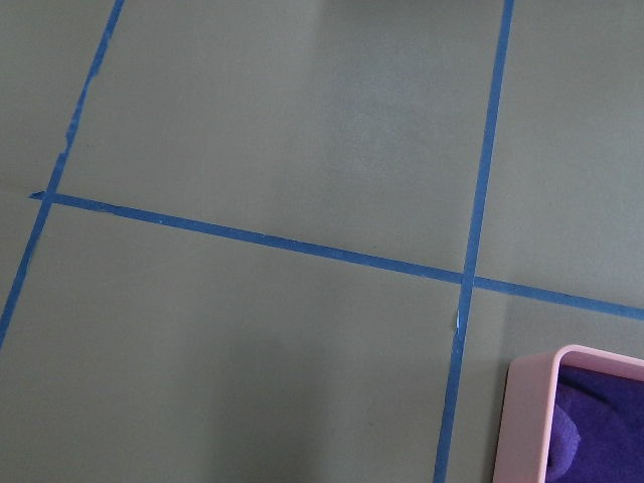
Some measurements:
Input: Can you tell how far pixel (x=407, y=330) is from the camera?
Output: 41.2 cm
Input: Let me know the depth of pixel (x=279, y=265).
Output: 42.5 cm
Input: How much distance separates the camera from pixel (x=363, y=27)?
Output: 47.8 cm
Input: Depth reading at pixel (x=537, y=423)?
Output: 31.5 cm
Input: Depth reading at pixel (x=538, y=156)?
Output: 44.5 cm
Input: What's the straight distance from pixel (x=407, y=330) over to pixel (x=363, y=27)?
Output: 30.8 cm
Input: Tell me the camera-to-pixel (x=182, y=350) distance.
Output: 40.9 cm
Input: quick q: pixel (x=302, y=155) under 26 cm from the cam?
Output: no
